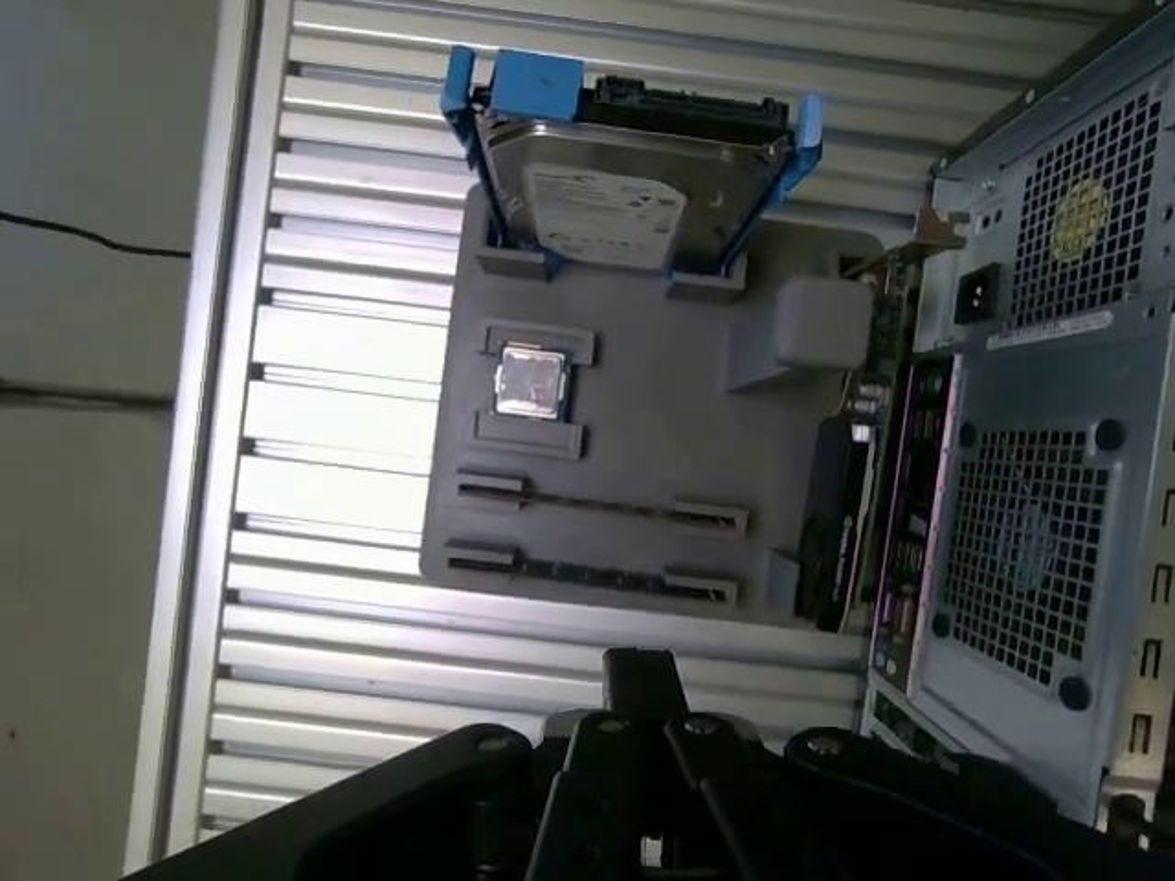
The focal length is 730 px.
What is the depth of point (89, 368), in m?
1.160
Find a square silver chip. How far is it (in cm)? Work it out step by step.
Pixel: (533, 375)
Edges: (494, 376), (565, 386)
Span in the image = sqrt((565 - 494)**2 + (386 - 376)**2) = 72 px
Real span ~ 3.5 cm
Distance = focal length * real span / span in the image = 730 * 3.5 / 72 = 35.5 cm
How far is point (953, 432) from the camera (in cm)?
31.7
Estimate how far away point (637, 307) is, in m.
0.368
